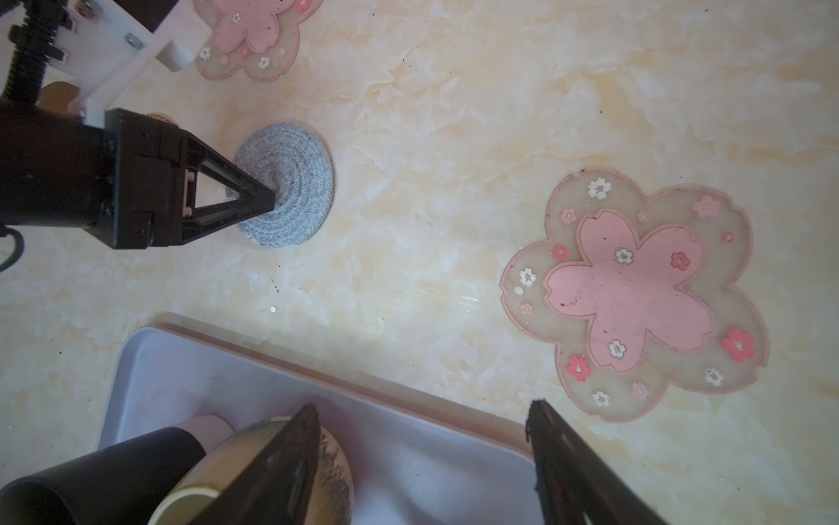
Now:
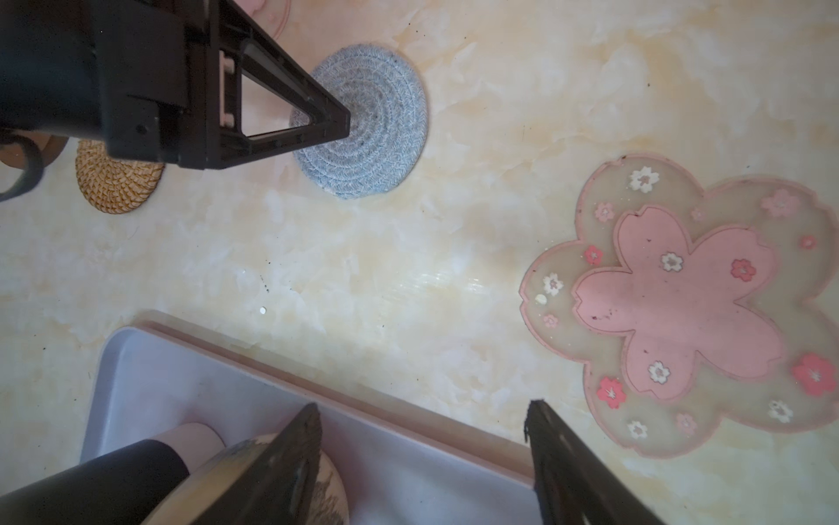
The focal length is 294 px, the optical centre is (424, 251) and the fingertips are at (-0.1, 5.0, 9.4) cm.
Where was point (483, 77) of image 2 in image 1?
[467, 105]
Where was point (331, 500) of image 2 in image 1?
[339, 469]
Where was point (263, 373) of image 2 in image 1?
[274, 365]
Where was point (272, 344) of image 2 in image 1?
[281, 339]
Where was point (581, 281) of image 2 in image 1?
[551, 274]
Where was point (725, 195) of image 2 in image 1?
[663, 200]
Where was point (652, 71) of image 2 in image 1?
[603, 100]
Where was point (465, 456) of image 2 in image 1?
[456, 429]
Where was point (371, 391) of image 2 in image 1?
[372, 377]
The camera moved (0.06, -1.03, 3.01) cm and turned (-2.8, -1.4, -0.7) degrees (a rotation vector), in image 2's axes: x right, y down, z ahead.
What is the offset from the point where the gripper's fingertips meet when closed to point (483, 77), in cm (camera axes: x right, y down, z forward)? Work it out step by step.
In image 1: (467, 105)
Lens distortion: small
With the camera's turn undone = (467, 105) rotated by (2.8, 1.4, 0.7) degrees = (478, 87)
Disparity in y = 87 - 77 = 10 px
Pixels from centre = 87 - 251 = -164 px
Depth = (focal length · move down - pixels from centre · move ahead) / disparity = (294 · (-1.03) - (-164) · 3.01) / 10 = (-302.82 - (-493.64)) / 10 = 190.82 / 10 = 19.1 cm
Right of the camera ≈ 3.9 cm
Down from the camera ≈ -10.6 cm
Offset = (right, down, depth) - fingertips = (3.9, -10.6, 19.1) - (-0.1, 5.0, 9.4) = (4.0, -15.6, 9.7) cm
Would the fingertips close on that exact spot? no
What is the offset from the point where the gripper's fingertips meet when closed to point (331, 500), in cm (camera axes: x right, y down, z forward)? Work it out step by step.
In image 1: (339, 469)
Lens distortion: small
With the camera's turn undone = (339, 469) rotated by (2.8, 1.4, 0.7) degrees = (347, 445)
Disparity in y = 445 - 500 = -55 px
Pixels from centre = 445 - 251 = 194 px
Depth = (focal length · move down - pixels from centre · move ahead) / disparity = (294 · (-1.03) - 194 · 3.01) / (-55) = (-302.82 - 583.94) / (-55) = -886.76 / (-55) = 16.1 cm
Right of the camera ≈ -5.1 cm
Down from the camera ≈ 12.8 cm
Offset = (right, down, depth) - fingertips = (-5.1, 12.8, 16.1) - (-0.1, 5.0, 9.4) = (-5.0, 7.8, 6.7) cm
Would the fingertips close on that exact spot? no
